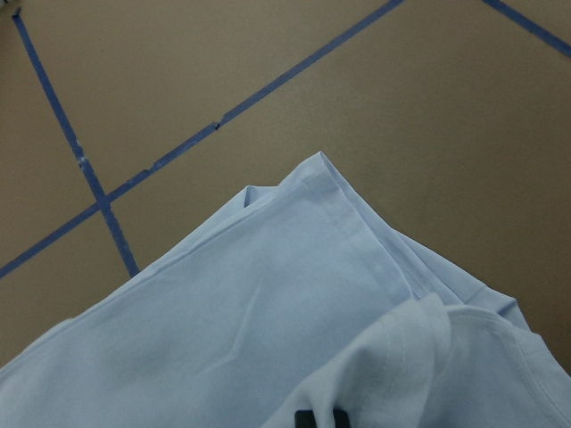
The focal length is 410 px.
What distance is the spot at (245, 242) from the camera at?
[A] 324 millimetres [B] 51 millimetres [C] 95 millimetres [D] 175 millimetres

A

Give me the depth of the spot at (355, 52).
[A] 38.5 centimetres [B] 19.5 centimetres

A

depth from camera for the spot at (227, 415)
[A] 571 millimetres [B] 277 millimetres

B

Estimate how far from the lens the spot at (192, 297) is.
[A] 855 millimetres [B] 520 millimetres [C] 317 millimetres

C

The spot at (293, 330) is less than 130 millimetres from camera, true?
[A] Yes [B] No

B

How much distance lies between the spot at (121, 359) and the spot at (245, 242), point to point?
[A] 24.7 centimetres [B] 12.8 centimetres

B

